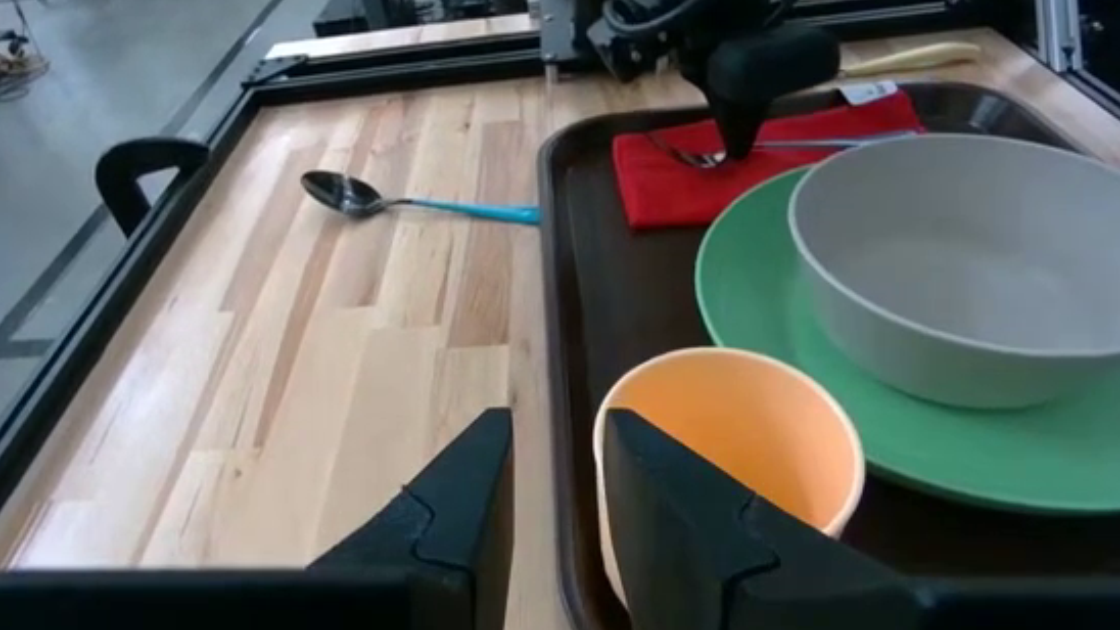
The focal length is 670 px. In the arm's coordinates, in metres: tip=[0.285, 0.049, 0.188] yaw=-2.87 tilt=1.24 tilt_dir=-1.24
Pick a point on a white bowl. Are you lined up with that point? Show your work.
White bowl: pixel (977, 238)
Where the gripper would land if lowered vertically: below the image
Gap right in the image: about 0.236 m
Gap up in the image: about 0.251 m
Image right, in the arm's axes = (cos(yaw), sin(yaw)) = (cos(-2.87), sin(-2.87)) = (-0.963, -0.268)
Image up, in the arm's axes = (-sin(yaw), cos(yaw)) = (0.268, -0.963)
Move = gap right * image right + gap up * image up = 0.236 * (-0.963, -0.268) + 0.251 * (0.268, -0.963) = (-0.160, -0.305) m
New position = tip + move = (0.285, 0.049) + (-0.160, -0.305) = (0.125, -0.256) m
Distance to move = sqrt((-0.160)^2 + (-0.305)^2) = 0.344 m
Lined up (within 0.02 m)? 0.344 >= 0.02, so no
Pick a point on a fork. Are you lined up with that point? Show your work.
Fork: pixel (700, 160)
Where the gripper would land if lowered vertically: below the image
Gap right in the image: about 0.110 m
Gap up in the image: about 0.396 m
Image right, in the arm's axes = (cos(yaw), sin(yaw)) = (cos(-2.87), sin(-2.87)) = (-0.963, -0.268)
Image up, in the arm's axes = (-sin(yaw), cos(yaw)) = (0.268, -0.963)
Move = gap right * image right + gap up * image up = 0.110 * (-0.963, -0.268) + 0.396 * (0.268, -0.963) = (0.000, -0.411) m
New position = tip + move = (0.285, 0.049) + (0.000, -0.411) = (0.285, -0.362) m
Distance to move = sqrt(0.000^2 + (-0.411)^2) = 0.411 m
Lined up (within 0.02 m)? 0.411 >= 0.02, so no
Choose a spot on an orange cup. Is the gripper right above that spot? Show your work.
Orange cup: pixel (728, 397)
Where the gripper would land if lowered vertically: below the image
Gap right in the image: about 0.059 m
Gap up in the image: about 0.110 m
Image right, in the arm's axes = (cos(yaw), sin(yaw)) = (cos(-2.87), sin(-2.87)) = (-0.963, -0.268)
Image up, in the arm's axes = (-sin(yaw), cos(yaw)) = (0.268, -0.963)
Move = gap right * image right + gap up * image up = 0.059 * (-0.963, -0.268) + 0.110 * (0.268, -0.963) = (-0.027, -0.122) m
New position = tip + move = (0.285, 0.049) + (-0.027, -0.122) = (0.258, -0.073) m
Distance to move = sqrt((-0.027)^2 + (-0.122)^2) = 0.125 m
Lined up (within 0.02 m)? 0.125 >= 0.02, so no
